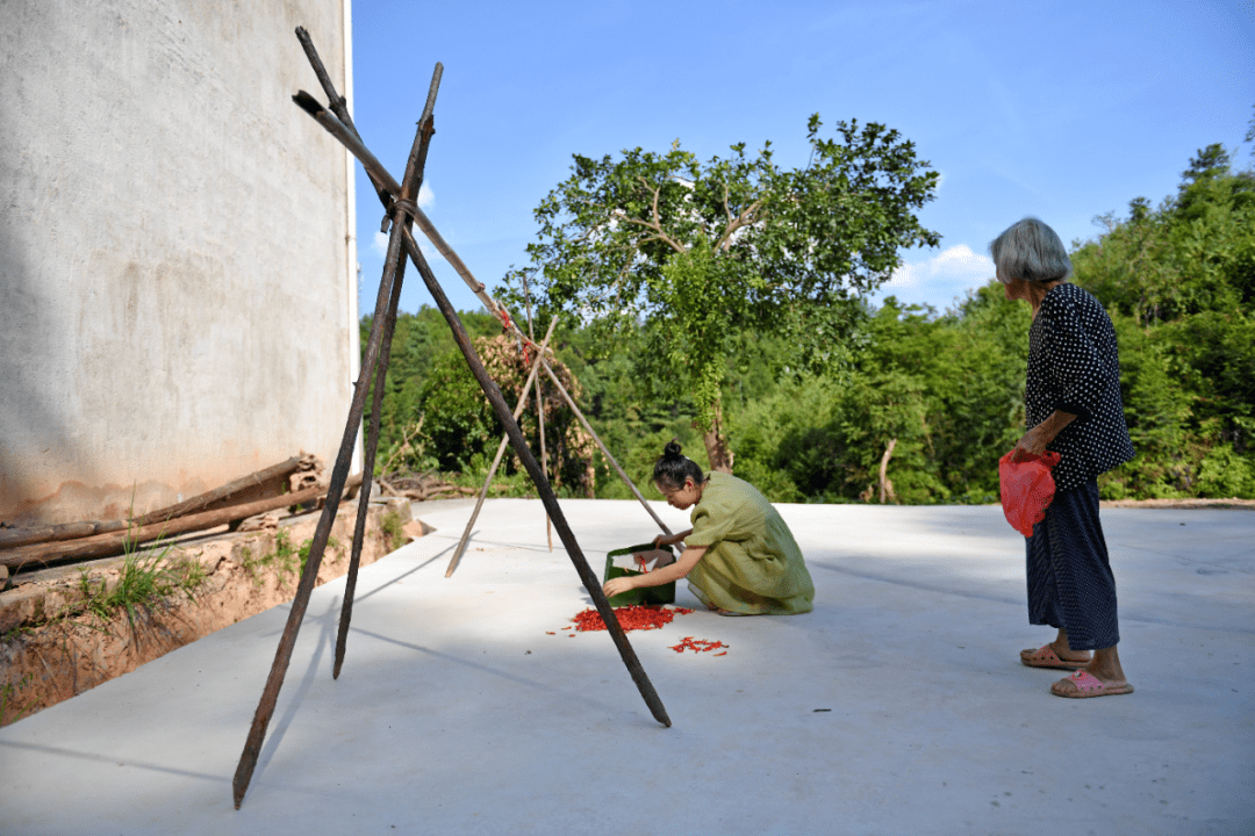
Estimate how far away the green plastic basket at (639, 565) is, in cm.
338.1
